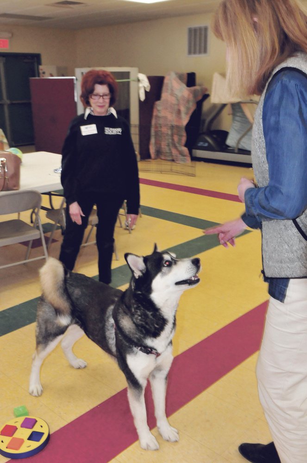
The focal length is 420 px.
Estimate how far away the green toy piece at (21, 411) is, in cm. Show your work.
Opposite edges: (13, 411), (28, 411)
Actual size ≈ 7.4 cm
Size in pixels = 28 − 13 = 15 px
Depth = focal length × actual size / size in pixels = 420 × 7.4 / 15 = 207.2 cm
